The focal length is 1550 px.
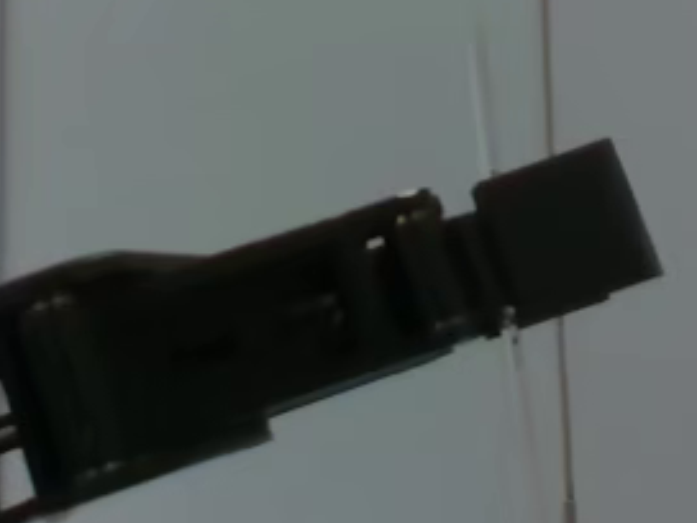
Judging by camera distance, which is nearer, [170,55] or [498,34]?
[498,34]

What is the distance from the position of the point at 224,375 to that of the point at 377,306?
1.6cm

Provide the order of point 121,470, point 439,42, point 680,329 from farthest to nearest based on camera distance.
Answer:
point 439,42
point 680,329
point 121,470

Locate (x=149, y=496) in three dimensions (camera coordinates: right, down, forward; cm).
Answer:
(-9.5, 11.2, 74.3)

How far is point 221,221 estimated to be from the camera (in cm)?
70.5

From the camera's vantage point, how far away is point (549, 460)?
562 mm

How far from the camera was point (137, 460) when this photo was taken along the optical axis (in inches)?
5.76

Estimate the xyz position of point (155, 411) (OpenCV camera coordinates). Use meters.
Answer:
(-0.018, 0.014, 0.148)

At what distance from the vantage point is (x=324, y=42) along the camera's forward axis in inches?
25.86

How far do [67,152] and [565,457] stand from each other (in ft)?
1.159

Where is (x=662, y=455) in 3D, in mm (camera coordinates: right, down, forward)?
(103, 63, 527)

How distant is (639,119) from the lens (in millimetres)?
535

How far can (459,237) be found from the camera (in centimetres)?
15.6

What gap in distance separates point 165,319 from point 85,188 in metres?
0.652

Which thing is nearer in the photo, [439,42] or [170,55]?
[439,42]

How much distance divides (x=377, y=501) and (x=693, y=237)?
0.593 ft

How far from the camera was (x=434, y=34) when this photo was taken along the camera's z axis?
0.608 metres

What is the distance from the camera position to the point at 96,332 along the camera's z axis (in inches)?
5.72

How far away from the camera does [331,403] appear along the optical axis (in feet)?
2.124

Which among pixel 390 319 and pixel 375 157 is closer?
pixel 390 319

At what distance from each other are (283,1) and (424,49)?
93mm

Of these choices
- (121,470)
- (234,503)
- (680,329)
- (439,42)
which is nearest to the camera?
(121,470)
